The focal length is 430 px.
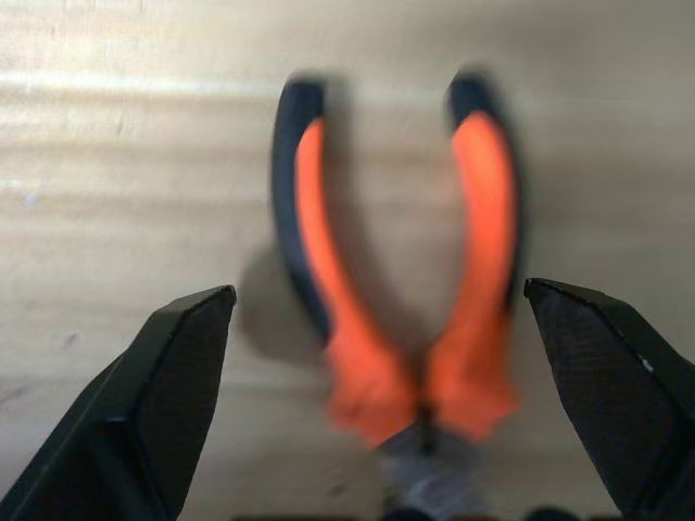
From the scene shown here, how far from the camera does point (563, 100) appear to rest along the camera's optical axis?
116mm

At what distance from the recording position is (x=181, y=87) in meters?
0.113

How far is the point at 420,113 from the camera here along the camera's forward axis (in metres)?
0.115

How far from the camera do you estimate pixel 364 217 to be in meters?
0.112

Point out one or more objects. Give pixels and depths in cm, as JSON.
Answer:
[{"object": "orange-and-black pliers", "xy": [477, 299], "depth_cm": 9.9}]

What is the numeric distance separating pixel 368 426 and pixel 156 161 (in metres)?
0.085

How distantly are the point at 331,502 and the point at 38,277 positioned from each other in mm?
92

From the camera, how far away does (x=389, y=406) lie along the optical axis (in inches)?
3.68

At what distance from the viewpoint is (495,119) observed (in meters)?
0.105

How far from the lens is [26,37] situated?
0.111 metres

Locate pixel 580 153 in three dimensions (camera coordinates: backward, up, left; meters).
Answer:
(-0.114, 0.029, -0.064)

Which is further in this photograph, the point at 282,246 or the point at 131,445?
the point at 282,246

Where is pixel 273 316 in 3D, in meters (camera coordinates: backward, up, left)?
(-0.109, -0.014, 0.018)

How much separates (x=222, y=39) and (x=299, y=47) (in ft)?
0.068

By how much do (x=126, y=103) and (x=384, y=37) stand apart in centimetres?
7.2

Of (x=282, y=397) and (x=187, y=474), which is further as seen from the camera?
(x=282, y=397)

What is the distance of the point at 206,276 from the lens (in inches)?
4.28
